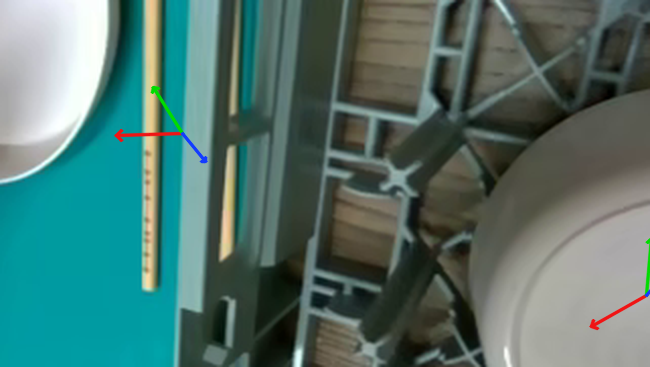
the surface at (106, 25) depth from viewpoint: 0.284 m
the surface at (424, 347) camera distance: 0.275 m
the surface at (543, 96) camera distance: 0.235 m
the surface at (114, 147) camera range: 0.316 m
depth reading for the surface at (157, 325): 0.334 m
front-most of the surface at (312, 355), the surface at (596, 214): the surface at (596, 214)
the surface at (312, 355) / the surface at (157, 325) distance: 0.090 m
